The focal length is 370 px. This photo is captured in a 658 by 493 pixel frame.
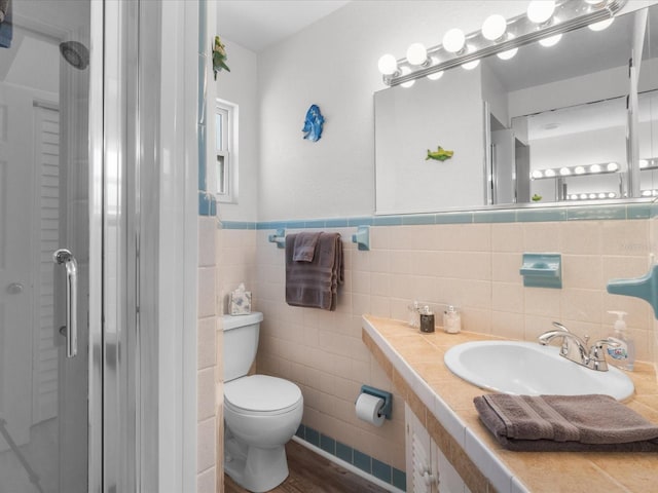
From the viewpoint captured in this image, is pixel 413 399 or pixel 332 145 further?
pixel 332 145

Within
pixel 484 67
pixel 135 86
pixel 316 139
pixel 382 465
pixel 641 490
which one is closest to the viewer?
pixel 641 490

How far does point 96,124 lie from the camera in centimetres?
66

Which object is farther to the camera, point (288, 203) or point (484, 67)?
point (288, 203)

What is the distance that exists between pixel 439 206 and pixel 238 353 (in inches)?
53.8

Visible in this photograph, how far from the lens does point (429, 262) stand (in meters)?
1.63

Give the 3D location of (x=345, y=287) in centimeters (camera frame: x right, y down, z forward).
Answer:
(9, 21, 194)

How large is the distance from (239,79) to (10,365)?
2173mm

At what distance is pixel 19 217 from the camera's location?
0.65 meters

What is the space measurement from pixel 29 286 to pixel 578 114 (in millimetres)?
1610

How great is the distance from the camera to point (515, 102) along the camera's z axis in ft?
4.63

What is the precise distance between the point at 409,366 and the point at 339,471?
117 cm

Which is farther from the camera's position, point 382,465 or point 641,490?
point 382,465

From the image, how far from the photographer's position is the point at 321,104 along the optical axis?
210 centimetres

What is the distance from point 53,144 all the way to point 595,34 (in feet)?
5.25

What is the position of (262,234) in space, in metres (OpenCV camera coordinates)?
(-0.43, -0.08, 2.42)

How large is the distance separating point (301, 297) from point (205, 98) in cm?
140

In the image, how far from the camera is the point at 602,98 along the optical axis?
4.05 feet

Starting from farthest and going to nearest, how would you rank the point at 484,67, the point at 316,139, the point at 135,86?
1. the point at 316,139
2. the point at 484,67
3. the point at 135,86

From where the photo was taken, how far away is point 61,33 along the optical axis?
687 mm

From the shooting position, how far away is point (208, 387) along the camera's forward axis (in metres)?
0.72

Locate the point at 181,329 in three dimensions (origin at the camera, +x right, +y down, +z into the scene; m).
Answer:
(-0.27, 0.15, 0.67)

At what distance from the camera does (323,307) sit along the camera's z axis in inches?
74.5
